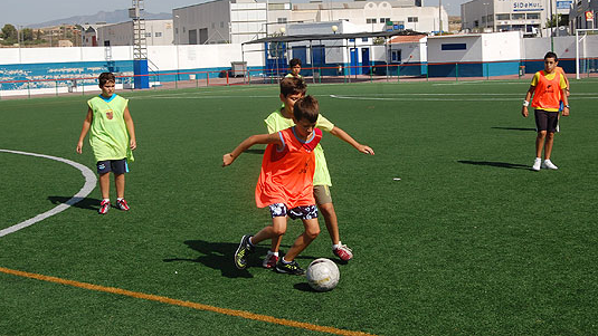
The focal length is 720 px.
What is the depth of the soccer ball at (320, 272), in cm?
582.4
